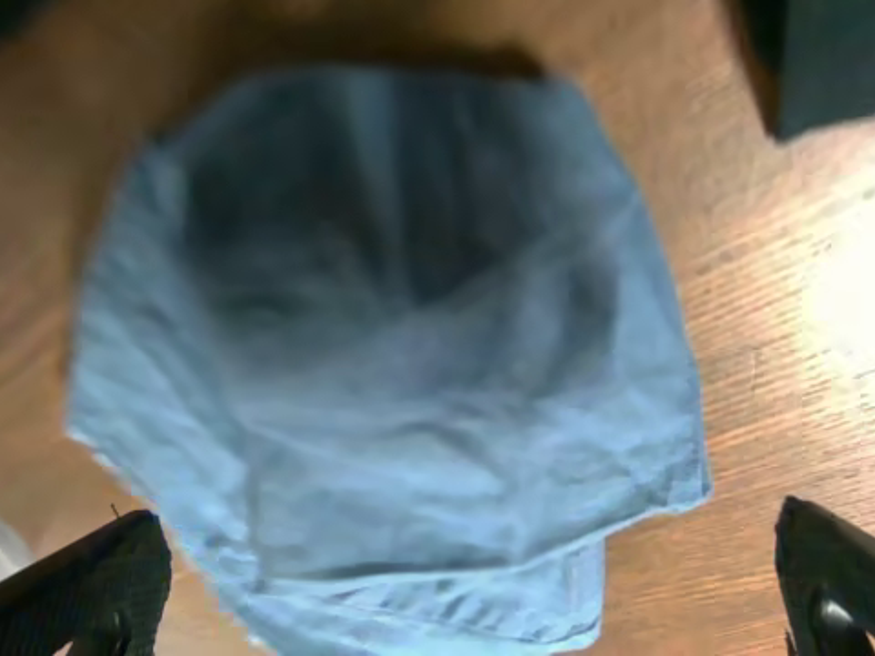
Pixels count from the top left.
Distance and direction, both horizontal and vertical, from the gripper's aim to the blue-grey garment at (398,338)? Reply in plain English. Shift 1.2 centimetres left and 0.9 centimetres up.
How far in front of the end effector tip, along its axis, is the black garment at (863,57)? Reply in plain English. 5.5 centimetres or so.
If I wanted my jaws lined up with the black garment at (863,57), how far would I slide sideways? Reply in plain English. Best guess: 8.2 centimetres right.
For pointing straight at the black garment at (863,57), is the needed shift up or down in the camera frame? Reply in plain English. Up.
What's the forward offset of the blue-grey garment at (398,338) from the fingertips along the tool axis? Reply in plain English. It's 5.7 centimetres.
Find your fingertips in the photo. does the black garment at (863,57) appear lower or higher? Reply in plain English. In the photo, the black garment at (863,57) appears higher than the fingertips.
